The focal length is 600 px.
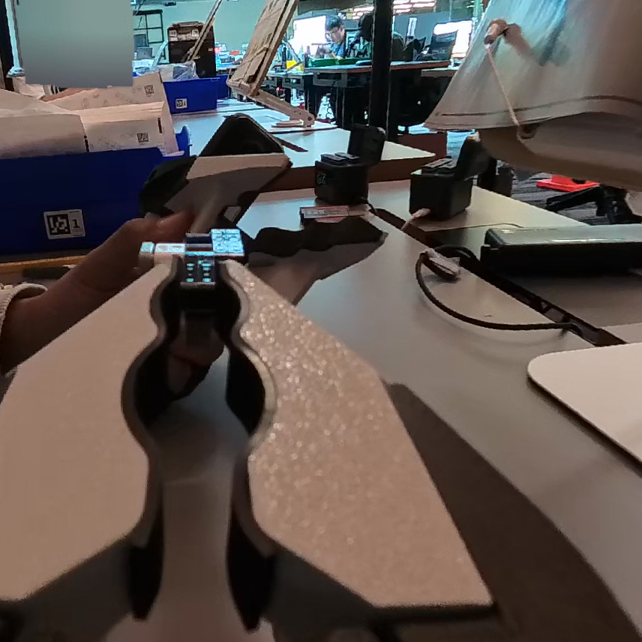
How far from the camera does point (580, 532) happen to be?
0.260 m

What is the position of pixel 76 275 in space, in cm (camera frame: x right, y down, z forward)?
(-12.8, -2.4, 29.2)

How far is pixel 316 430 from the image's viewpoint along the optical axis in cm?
8.7

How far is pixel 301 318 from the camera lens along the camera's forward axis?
0.366 feet

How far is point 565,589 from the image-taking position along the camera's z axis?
7.2 centimetres

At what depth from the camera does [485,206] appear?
0.769m

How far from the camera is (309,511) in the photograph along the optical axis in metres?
0.075

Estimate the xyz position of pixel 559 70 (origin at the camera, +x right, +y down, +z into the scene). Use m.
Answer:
(0.094, -0.106, 0.278)

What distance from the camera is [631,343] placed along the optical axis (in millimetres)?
409

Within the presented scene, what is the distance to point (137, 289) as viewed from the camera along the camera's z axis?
0.113 meters

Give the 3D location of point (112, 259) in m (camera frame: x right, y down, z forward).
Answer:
(-0.107, -0.031, 0.289)

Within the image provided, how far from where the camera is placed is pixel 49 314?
28.6 centimetres
